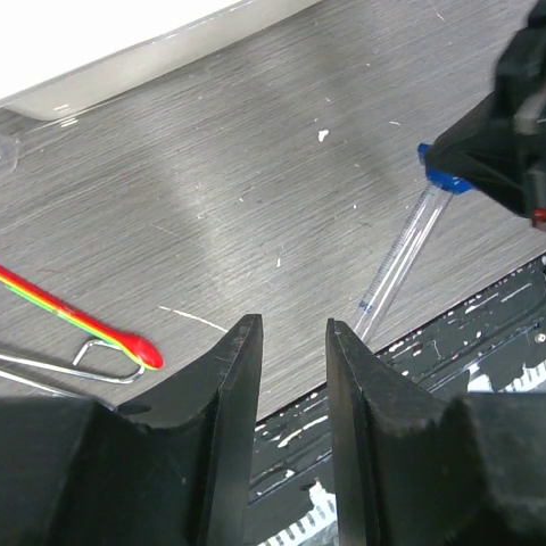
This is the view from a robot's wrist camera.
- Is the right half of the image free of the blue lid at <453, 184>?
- No
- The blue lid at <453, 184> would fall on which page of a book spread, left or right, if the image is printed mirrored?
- Left
